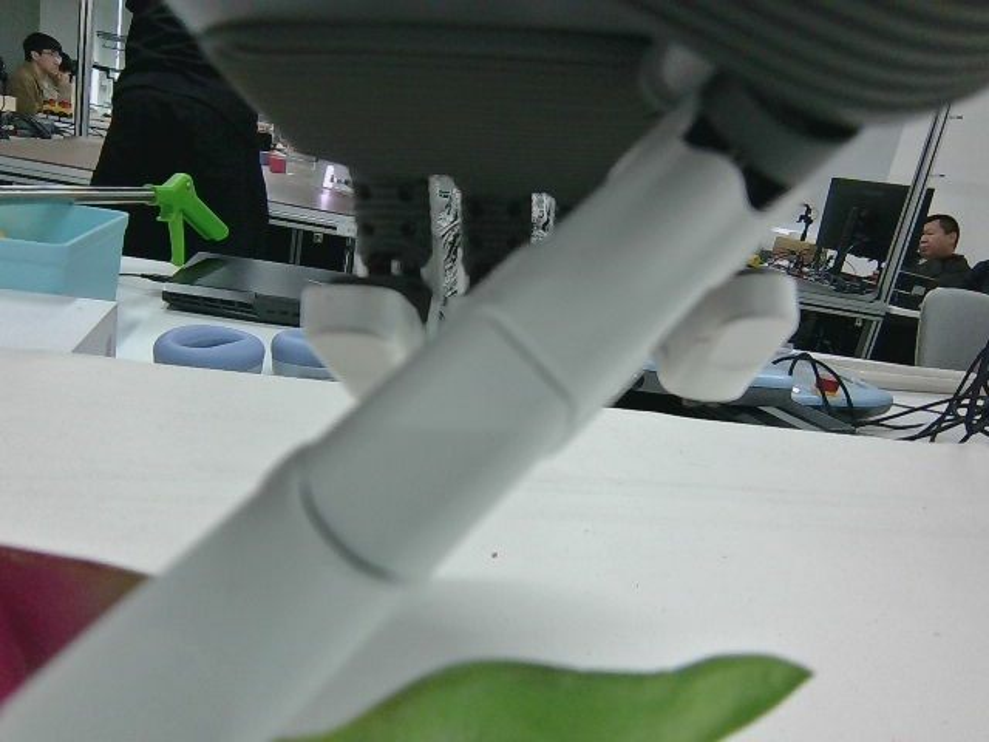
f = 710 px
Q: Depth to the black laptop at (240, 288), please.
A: 85.9 centimeters
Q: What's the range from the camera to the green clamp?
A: 93.0 centimeters
